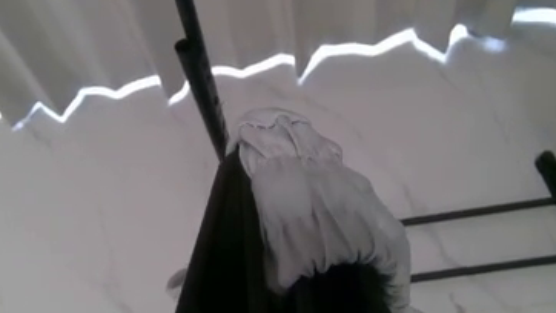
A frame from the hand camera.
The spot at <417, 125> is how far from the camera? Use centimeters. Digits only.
145.0
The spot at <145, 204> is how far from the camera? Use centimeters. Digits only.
139.4
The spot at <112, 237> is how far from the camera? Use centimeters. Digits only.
134.5
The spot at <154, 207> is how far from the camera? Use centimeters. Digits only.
138.5
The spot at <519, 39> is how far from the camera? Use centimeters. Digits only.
158.9
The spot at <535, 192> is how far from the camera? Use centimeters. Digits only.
129.1
